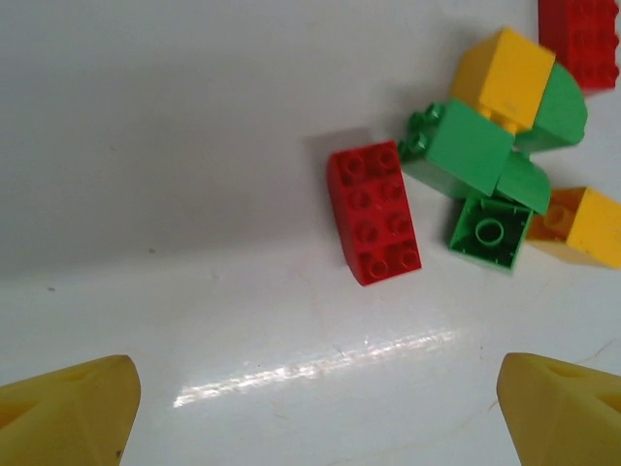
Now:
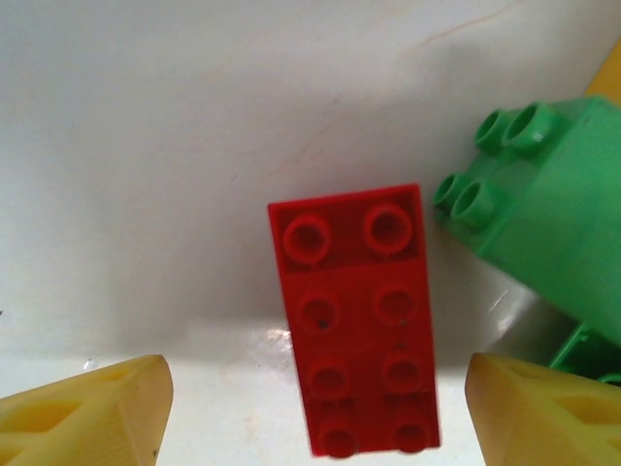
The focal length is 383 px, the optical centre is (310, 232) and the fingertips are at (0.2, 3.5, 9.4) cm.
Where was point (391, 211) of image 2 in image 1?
[388, 149]
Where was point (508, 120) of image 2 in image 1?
[422, 113]
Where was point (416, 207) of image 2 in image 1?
[395, 149]
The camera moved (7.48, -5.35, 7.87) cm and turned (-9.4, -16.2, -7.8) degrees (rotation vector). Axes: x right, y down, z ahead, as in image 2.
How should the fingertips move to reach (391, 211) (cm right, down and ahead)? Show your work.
Match in image 1: (388, 149)
Lens distortion: small
Corrected for the turn = (388, 149) rotated by (9.4, 16.2, 7.8) degrees = (537, 88)
Disparity in x = 537 - 391 = 146 px
Pixels from centre = 537 - 310 = 227 px
Depth = (focal length * move right - pixels from centre * move ahead) / disparity = (383 * 7.48 - 227 * 7.87) / 146 = (2864.84 - 1786.49) / 146 = 1078.35 / 146 = 7.4 cm
Right of the camera = (x - centre x) * depth / focal length = (391 - 310) * 7.4 / 383 = 1.6 cm
Down from the camera = (y - centre y) * depth / focal length = (211 - 232) * 7.4 / 383 = -0.4 cm
Offset = (right, down, depth) - fingertips = (1.6, -0.4, 7.4) - (0.2, 3.5, 9.4) = (1.4, -3.9, -2.0) cm
Between the fingers? no
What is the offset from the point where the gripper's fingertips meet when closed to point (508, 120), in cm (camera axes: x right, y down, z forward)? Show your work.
Match in image 1: (422, 113)
Lens distortion: small
Corrected for the turn = (422, 113) rotated by (9.4, 16.2, 7.8) degrees = (593, 44)
Disparity in x = 593 - 508 = 85 px
Pixels from centre = 593 - 310 = 283 px
Depth = (focal length * move right - pixels from centre * move ahead) / disparity = (383 * 7.48 - 283 * 7.87) / 85 = (2864.84 - 2227.21) / 85 = 637.63 / 85 = 7.5 cm
Right of the camera = (x - centre x) * depth / focal length = (508 - 310) * 7.5 / 383 = 3.9 cm
Down from the camera = (y - centre y) * depth / focal length = (120 - 232) * 7.5 / 383 = -2.2 cm
Offset = (right, down, depth) - fingertips = (3.9, -2.2, 7.5) - (0.2, 3.5, 9.4) = (3.7, -5.7, -1.9) cm
Between the fingers? no
